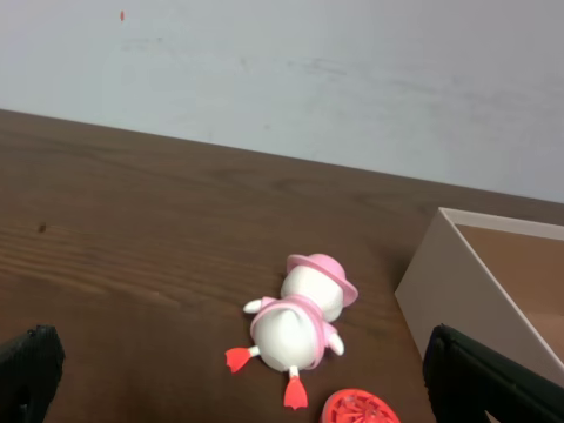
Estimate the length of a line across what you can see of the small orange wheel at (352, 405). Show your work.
True size ≈ 4.2 cm
Edge pixels: (324, 405), (388, 405)
Size in the image = 388 - 324 = 64 px
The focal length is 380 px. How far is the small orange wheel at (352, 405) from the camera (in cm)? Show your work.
Depth = focal length * true size / size in the image = 380 * 4.2 / 64 = 24.9 cm
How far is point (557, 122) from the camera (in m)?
0.563
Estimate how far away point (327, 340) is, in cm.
27.6
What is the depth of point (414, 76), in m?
0.540
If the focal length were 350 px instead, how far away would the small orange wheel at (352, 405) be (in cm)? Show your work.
Depth = focal length * true size / size in the image = 350 * 4.2 / 64 = 23.0 cm
